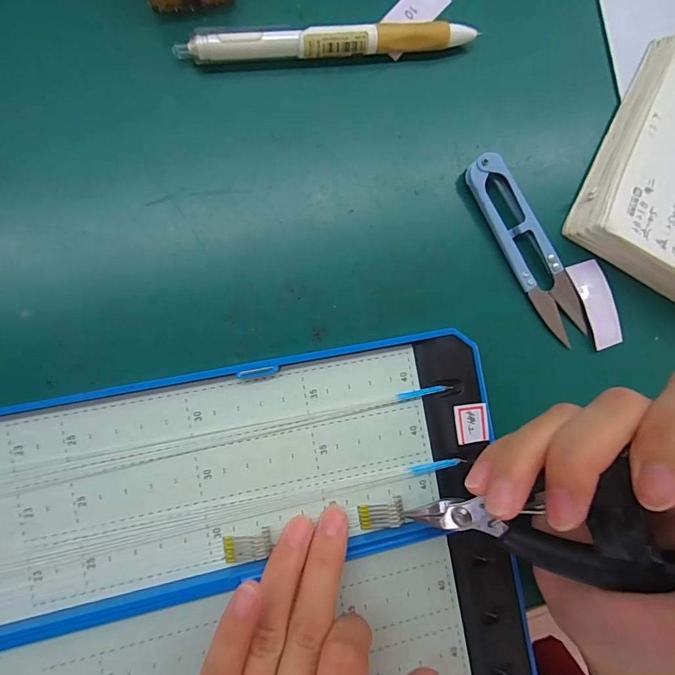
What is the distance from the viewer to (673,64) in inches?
8.32

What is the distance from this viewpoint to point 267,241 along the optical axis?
0.19 metres

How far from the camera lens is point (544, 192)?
21.4cm

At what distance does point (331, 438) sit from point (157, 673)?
12.0cm

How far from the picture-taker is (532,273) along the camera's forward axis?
206mm

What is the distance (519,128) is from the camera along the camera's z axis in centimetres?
21.3

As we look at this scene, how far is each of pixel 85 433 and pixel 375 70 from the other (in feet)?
0.71

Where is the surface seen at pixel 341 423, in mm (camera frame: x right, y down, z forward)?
(2, 39, 186)

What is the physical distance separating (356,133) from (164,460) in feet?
0.58

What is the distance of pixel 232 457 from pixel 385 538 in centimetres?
7.8

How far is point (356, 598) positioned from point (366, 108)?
231mm

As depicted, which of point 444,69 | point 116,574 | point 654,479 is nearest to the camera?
point 654,479

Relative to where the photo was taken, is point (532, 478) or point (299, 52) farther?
point (299, 52)

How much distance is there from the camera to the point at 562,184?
21.6cm

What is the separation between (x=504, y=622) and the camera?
187 millimetres

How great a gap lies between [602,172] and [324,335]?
168 millimetres

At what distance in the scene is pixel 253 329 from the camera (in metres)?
0.19

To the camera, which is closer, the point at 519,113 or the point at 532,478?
the point at 532,478

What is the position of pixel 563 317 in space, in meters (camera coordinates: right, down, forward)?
(0.116, -0.010, 0.209)

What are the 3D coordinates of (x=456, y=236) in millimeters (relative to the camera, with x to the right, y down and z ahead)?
(60, -51, 204)

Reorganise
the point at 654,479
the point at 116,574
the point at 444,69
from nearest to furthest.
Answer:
the point at 654,479 < the point at 116,574 < the point at 444,69

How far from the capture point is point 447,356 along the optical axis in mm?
190
